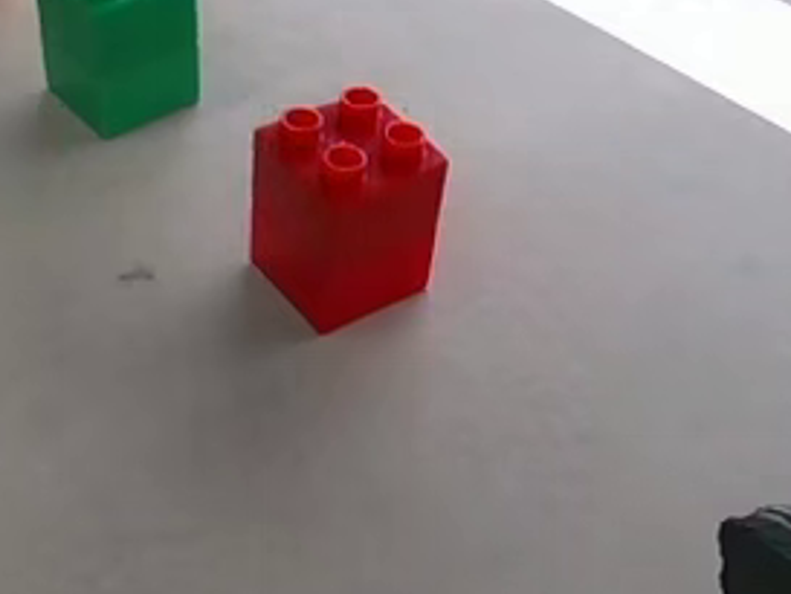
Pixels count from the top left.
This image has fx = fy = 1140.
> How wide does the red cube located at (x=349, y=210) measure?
About 3.8 cm
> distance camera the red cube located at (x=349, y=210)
About 21.5 cm
